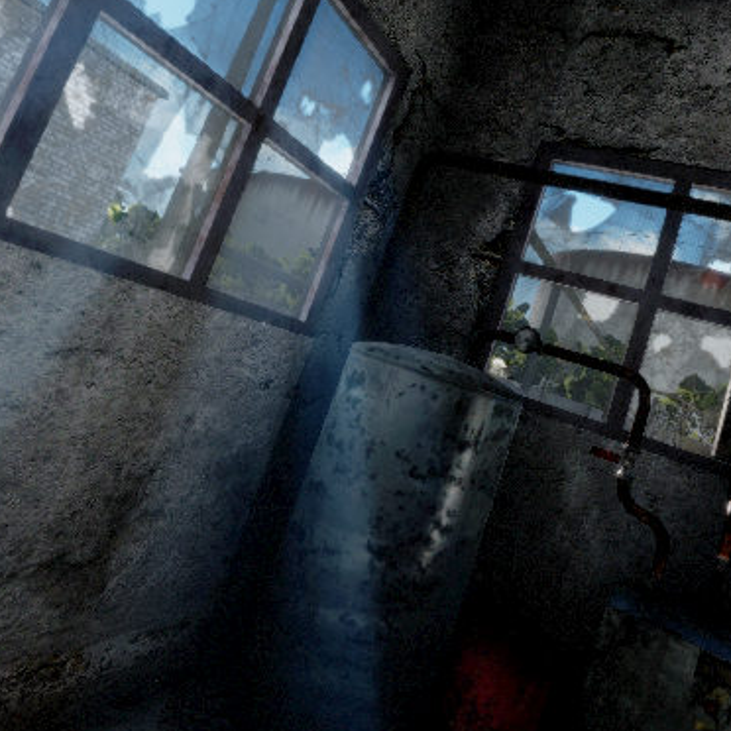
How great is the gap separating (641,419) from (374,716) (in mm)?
2704

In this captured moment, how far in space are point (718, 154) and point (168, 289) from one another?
4546 mm

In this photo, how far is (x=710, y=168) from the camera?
4928mm

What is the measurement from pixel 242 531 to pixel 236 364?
1.50 metres

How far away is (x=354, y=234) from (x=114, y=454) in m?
2.47

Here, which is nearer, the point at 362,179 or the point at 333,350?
the point at 362,179

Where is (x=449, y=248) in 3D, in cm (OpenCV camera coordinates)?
(83, -115, 597)

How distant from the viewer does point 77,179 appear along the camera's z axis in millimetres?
29062

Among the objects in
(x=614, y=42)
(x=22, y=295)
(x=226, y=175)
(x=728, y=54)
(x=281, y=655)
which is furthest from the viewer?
(x=614, y=42)

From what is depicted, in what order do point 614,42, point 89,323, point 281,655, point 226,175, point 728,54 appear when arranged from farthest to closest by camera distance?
1. point 614,42
2. point 728,54
3. point 281,655
4. point 226,175
5. point 89,323

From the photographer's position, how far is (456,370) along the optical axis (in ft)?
14.7

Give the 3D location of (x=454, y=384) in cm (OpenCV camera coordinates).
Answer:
(64, 11, 438)

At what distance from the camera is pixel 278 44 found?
13.3 feet

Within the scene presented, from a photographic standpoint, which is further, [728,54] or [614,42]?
[614,42]

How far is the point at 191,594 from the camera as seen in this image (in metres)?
5.11

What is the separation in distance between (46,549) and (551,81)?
544 centimetres

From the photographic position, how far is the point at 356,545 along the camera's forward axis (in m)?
4.45

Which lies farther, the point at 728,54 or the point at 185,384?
the point at 728,54

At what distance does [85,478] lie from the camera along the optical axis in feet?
12.8

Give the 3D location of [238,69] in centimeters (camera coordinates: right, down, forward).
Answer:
(-218, -517, 1078)

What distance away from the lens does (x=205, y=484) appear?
4811mm

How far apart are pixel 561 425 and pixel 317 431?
7.04 feet

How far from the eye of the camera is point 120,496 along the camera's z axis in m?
4.18
